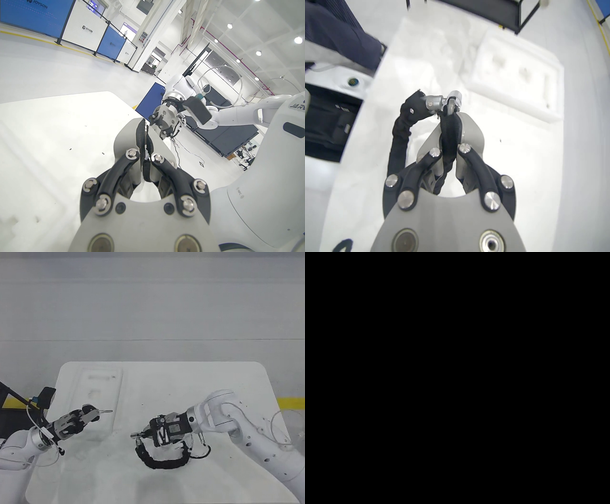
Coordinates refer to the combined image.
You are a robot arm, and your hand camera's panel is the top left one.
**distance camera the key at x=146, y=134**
About 4.7 in.

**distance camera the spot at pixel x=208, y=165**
About 109.3 in.

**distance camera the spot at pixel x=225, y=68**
About 229.0 in.

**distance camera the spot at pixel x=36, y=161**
About 9.8 in.

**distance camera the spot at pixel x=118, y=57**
About 186.9 in.

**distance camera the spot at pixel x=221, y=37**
About 211.0 in.

